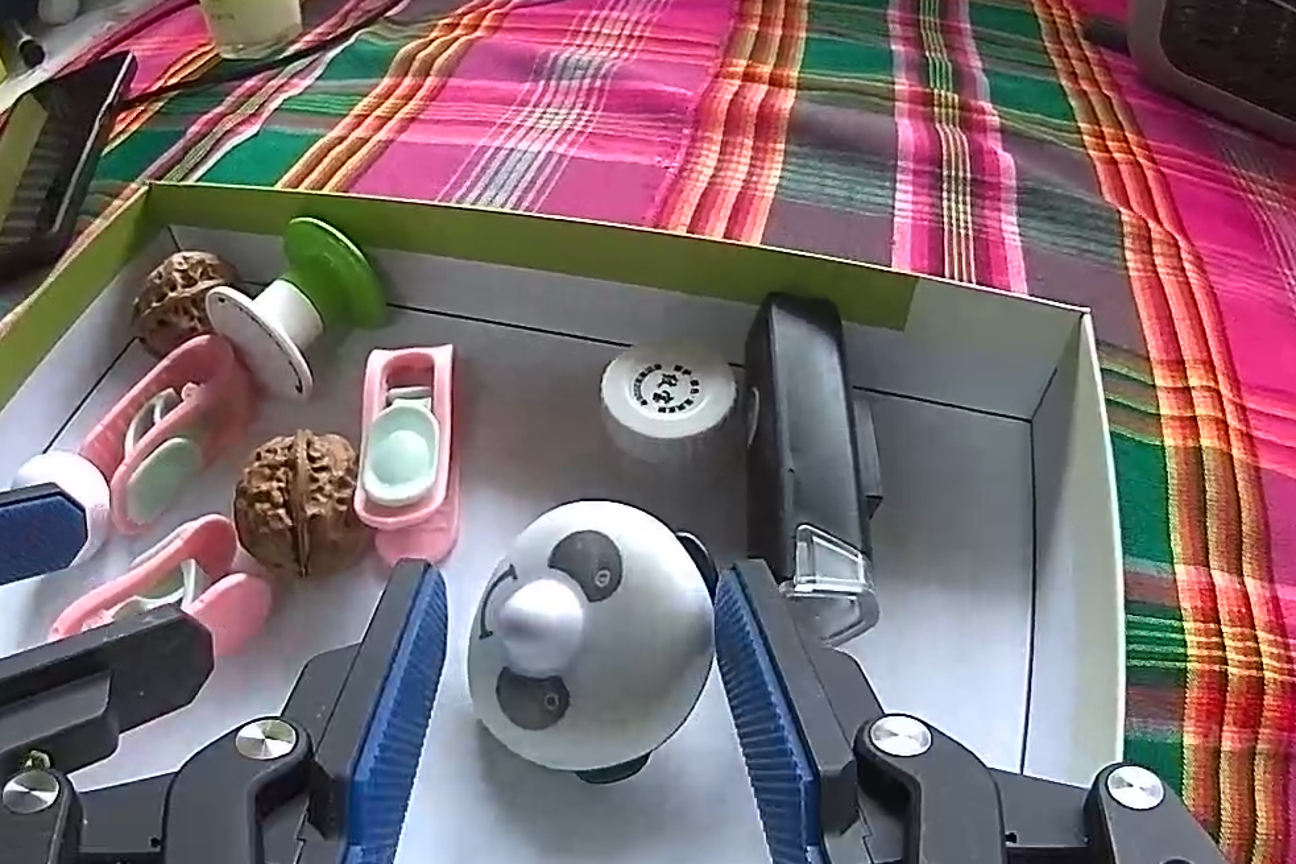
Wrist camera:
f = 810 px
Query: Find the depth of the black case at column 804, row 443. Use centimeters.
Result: Approximately 13.5 centimeters.
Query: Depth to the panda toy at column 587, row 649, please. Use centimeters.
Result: Close to 10.7 centimeters.
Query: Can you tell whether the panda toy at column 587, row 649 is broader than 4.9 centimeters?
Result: Nope.
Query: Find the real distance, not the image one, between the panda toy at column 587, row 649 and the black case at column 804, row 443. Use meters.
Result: About 0.054 meters apart.
